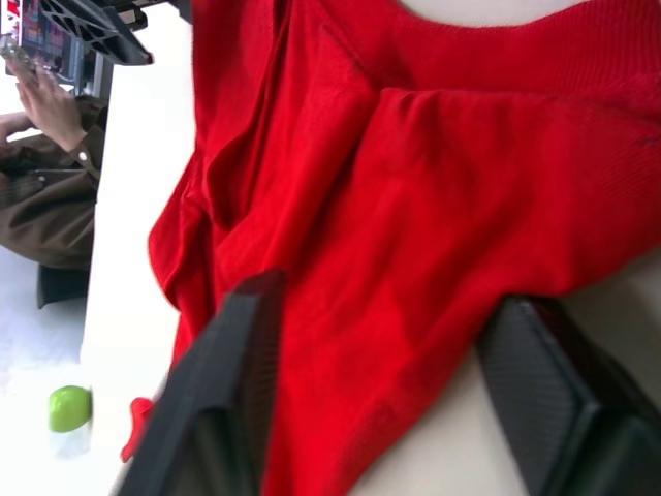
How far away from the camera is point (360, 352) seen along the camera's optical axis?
0.110 metres

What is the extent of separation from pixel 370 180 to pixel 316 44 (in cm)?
6.0

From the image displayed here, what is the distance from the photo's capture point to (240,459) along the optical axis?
2.43 inches

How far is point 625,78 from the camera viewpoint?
0.237 ft

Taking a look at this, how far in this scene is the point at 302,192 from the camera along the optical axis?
0.422 feet

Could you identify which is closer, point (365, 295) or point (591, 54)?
point (591, 54)

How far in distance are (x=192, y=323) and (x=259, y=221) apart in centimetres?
8.3

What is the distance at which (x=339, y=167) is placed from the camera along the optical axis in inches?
4.86

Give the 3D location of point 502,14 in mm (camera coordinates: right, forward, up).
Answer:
(40, 94, 54)

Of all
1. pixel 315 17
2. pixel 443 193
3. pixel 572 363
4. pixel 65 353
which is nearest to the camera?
pixel 572 363

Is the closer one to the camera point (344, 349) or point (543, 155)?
point (543, 155)

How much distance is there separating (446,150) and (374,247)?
3.1 cm

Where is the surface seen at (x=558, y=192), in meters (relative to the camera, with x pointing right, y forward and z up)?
(0.041, 0.073, 0.010)

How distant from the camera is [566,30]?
0.077 m

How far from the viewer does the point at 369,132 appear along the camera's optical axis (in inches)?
4.50

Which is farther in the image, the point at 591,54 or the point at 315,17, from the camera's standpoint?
the point at 315,17

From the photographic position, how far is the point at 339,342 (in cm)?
11.8

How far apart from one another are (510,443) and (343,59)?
11.5 centimetres

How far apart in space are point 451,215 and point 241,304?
4.8 centimetres

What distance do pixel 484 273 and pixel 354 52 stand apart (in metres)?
0.084

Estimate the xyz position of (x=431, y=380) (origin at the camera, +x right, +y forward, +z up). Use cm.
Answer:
(2.3, 9.3, -3.1)

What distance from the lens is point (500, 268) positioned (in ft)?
0.261

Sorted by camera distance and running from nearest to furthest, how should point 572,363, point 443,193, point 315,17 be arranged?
1. point 572,363
2. point 443,193
3. point 315,17
